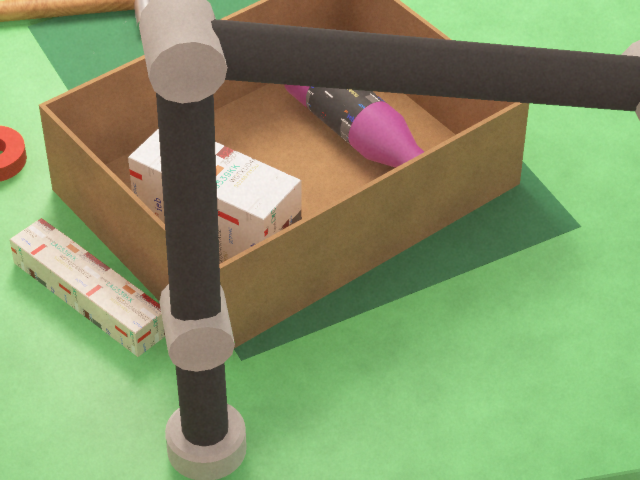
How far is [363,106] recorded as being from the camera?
5.814 feet

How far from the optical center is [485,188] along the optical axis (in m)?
1.739

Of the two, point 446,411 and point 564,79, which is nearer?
point 564,79

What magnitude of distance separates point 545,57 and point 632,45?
0.091m

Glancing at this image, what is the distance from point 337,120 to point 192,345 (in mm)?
481

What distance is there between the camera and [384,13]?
1.835 metres

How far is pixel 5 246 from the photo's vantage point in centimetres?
171.4

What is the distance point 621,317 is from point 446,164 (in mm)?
231

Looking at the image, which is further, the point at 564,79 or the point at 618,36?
the point at 618,36

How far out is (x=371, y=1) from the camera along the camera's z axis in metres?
1.845

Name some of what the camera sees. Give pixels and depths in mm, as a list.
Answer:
- box (89,286): 1626 mm

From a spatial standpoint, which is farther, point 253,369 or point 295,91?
point 295,91

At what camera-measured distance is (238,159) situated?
5.427 feet

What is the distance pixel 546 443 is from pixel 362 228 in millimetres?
279

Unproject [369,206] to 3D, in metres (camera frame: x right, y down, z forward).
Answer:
(0.048, -0.033, 1.622)

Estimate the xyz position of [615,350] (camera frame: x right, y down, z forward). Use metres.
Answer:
(0.287, 0.107, 1.615)

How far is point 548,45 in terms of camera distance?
1942 millimetres

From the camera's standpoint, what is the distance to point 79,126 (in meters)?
1.735
